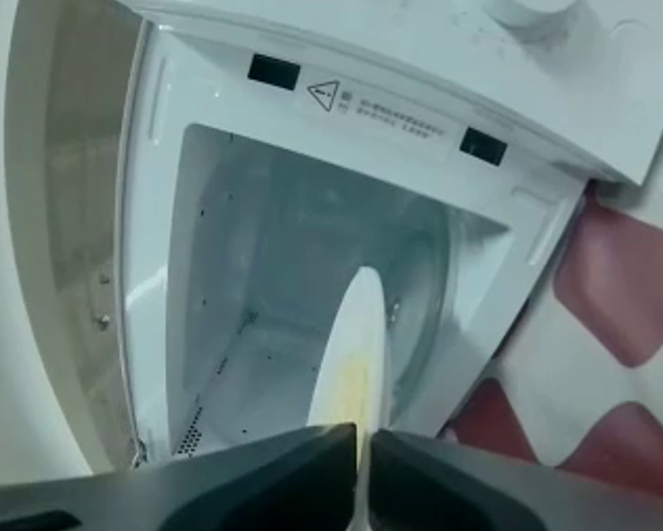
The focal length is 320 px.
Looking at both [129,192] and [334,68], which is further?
[129,192]

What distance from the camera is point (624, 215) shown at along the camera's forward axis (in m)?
0.12

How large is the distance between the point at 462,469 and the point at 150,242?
179 mm

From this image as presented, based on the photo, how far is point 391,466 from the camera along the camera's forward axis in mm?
87

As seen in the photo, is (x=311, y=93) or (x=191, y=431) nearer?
(x=311, y=93)

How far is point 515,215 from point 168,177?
0.17 metres

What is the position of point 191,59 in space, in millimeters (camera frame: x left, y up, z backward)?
(65, 93, -125)

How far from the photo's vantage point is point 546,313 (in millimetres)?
158

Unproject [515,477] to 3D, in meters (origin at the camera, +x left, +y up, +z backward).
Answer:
(-0.043, -0.051, -0.060)

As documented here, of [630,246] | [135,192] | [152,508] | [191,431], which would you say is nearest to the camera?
[152,508]

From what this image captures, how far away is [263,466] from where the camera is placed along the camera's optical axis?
7.2cm

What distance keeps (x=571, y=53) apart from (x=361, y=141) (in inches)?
3.50

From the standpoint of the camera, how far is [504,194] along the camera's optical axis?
0.13 meters

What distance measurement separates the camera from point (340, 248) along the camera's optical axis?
42.9 centimetres

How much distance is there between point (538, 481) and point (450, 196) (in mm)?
117

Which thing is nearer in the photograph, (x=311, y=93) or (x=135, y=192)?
(x=311, y=93)

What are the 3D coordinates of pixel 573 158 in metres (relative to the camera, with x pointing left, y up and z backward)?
(-0.100, 0.045, -0.106)

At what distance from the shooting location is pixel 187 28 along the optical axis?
0.374 ft

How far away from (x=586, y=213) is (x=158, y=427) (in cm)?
35.5

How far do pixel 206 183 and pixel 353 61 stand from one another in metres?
0.12

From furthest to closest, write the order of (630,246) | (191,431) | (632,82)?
(191,431)
(630,246)
(632,82)

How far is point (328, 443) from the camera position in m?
0.09

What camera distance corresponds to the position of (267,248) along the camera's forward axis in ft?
1.44
